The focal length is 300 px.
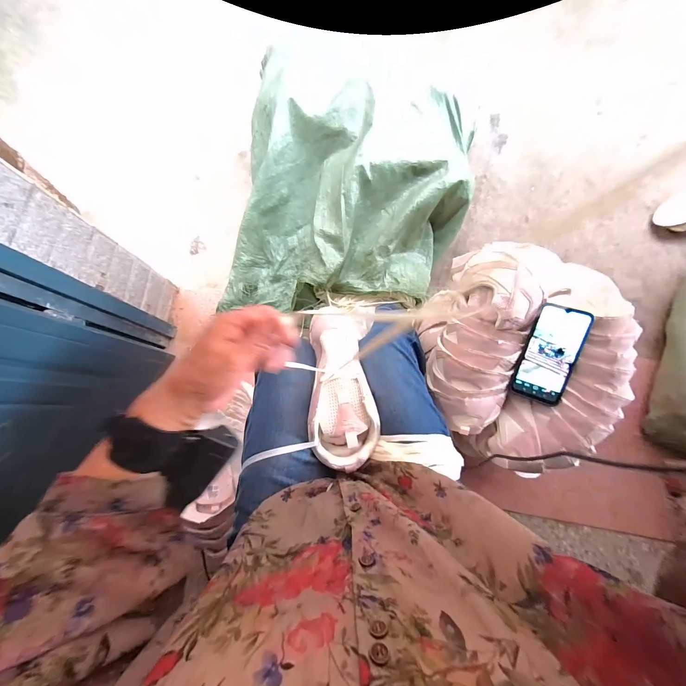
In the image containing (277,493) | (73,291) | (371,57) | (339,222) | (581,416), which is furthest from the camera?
(371,57)

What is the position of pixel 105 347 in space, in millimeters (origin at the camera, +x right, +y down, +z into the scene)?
(-534, 10, 670)

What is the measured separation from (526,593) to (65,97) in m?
2.27

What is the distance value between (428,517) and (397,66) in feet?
4.82

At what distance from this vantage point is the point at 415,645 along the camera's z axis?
17.6 centimetres

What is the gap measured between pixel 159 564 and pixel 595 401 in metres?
0.63

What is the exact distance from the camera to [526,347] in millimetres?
523

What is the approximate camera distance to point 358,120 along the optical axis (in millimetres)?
823

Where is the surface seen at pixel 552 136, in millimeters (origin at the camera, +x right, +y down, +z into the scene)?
(853, -842, 1209)

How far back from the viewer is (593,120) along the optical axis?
1212mm

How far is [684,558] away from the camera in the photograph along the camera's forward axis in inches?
7.29

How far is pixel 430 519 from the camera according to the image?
0.35 metres

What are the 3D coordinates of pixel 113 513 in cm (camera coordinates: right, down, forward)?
(-17.1, 12.7, 22.1)

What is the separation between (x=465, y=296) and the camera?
0.54 m

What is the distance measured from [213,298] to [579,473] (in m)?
1.23

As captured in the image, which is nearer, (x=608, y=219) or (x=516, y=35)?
(x=608, y=219)

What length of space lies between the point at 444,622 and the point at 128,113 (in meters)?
2.09

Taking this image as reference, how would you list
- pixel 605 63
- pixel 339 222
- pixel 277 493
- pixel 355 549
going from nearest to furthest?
pixel 355 549 → pixel 277 493 → pixel 339 222 → pixel 605 63

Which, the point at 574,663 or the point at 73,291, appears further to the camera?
the point at 73,291

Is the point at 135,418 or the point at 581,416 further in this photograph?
the point at 581,416

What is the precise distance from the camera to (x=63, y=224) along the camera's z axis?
0.60 m

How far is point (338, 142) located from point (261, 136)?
0.830 ft

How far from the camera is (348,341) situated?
477 millimetres
